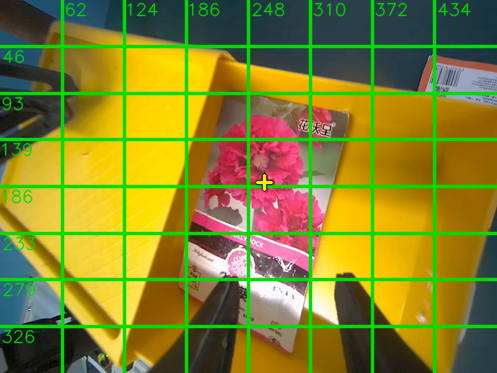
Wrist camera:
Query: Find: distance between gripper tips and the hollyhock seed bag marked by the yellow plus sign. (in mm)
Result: 89 millimeters
